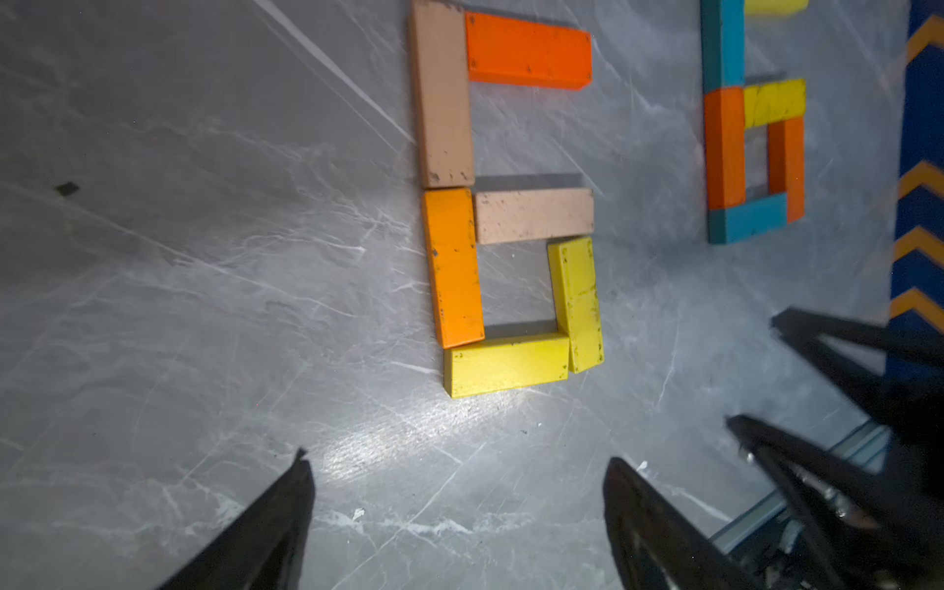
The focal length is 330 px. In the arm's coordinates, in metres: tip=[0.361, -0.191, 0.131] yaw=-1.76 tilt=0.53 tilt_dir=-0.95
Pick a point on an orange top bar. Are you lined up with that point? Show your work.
Orange top bar: pixel (529, 50)
Spot straight below the gripper: (391, 361)
Gap right in the picture ~ 0.083 m
Gap up in the picture ~ 0.176 m
Picture right, in the arm's axes = (cos(yaw), sin(yaw)) = (cos(-1.76), sin(-1.76)) = (-0.188, -0.982)
Picture up, in the arm's axes = (-sin(yaw), cos(yaw)) = (0.982, -0.188)
Move = gap right * picture right + gap up * picture up = 0.083 * (-0.188, -0.982) + 0.176 * (0.982, -0.188) = (0.157, -0.115) m
Goal = tip + move = (0.361, -0.191) + (0.157, -0.115) = (0.518, -0.306) m
Distance to move = sqrt(0.157**2 + (-0.115)**2) = 0.195 m
Lined up (within 0.02 m)? 0.195 >= 0.02, so no
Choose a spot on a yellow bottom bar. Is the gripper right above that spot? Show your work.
Yellow bottom bar: pixel (505, 365)
Spot straight below the gripper: (391, 361)
Gap right in the picture ~ 0.071 m
Gap up in the picture ~ -0.007 m
Picture right, in the arm's axes = (cos(yaw), sin(yaw)) = (cos(-1.76), sin(-1.76)) = (-0.188, -0.982)
Picture up, in the arm's axes = (-sin(yaw), cos(yaw)) = (0.982, -0.188)
Move = gap right * picture right + gap up * picture up = 0.071 * (-0.188, -0.982) + (-0.007) * (0.982, -0.188) = (-0.020, -0.068) m
Goal = tip + move = (0.361, -0.191) + (-0.020, -0.068) = (0.341, -0.259) m
Distance to move = sqrt((-0.020)**2 + (-0.068)**2) = 0.071 m
Lined up (within 0.02 m)? 0.071 >= 0.02, so no
